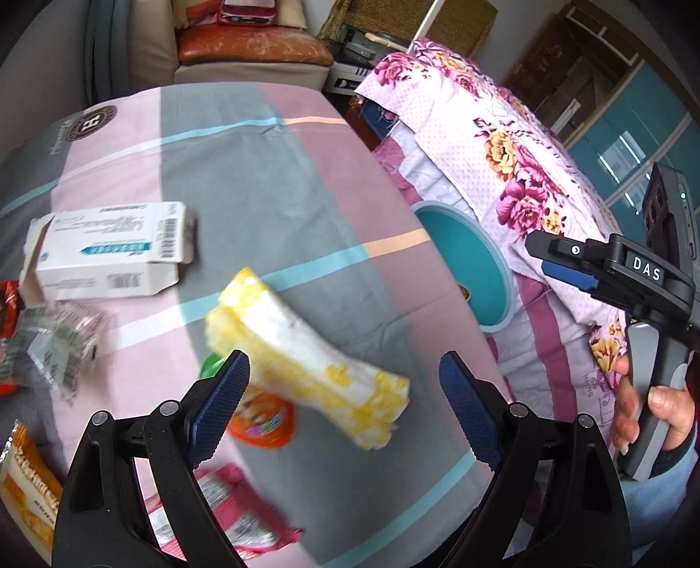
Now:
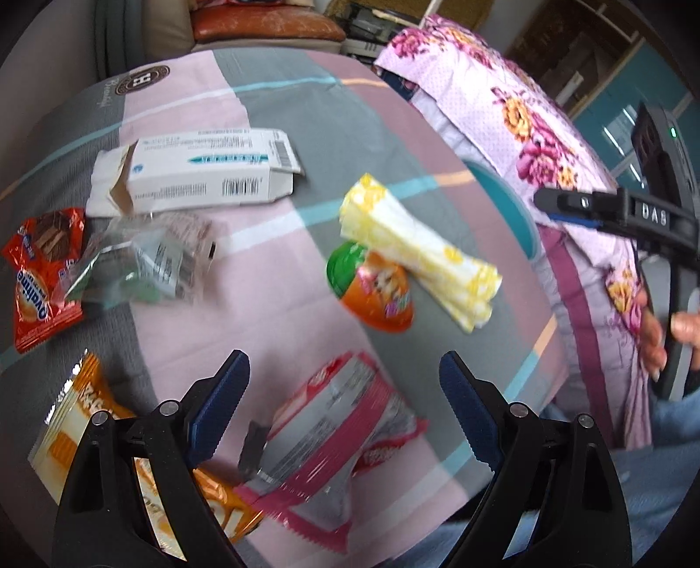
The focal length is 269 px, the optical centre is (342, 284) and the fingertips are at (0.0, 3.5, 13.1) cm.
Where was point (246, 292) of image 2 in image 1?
[127, 390]
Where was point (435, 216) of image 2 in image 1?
[353, 300]
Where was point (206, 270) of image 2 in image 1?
[91, 369]
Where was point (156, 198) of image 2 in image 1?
[59, 288]
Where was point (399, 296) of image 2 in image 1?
[262, 421]
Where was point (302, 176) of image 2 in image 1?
[190, 262]
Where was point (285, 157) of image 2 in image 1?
[171, 243]
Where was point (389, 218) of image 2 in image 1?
[261, 327]
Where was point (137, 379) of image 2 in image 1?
[55, 445]
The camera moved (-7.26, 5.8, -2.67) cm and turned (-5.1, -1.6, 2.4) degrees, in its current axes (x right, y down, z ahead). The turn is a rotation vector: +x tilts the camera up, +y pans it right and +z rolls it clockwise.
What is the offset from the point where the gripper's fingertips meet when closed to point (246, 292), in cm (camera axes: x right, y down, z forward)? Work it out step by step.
Same point in image 1: (127, 390)
Lens distortion: too large to triangulate
Estimated depth ≈ 15.6 cm
Right of the camera ≈ -5.9 cm
Down from the camera ≈ 0.5 cm
From the fingertips = (right, down, depth) - fingertips = (-5.9, 0.5, 15.6) - (0.0, 3.5, 13.1) = (-5.9, -3.0, 2.5) cm
Between the fingers? no
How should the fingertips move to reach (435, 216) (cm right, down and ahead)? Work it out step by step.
Same point in image 1: (353, 300)
Lens distortion: too large to triangulate
Estimated depth ≈ 23.5 cm
Right of the camera ≈ 8.7 cm
Down from the camera ≈ -6.4 cm
From the fingertips = (right, down, depth) - fingertips = (8.7, -6.4, 23.5) - (0.0, 3.5, 13.1) = (8.7, -9.9, 10.4) cm
Between the fingers? no
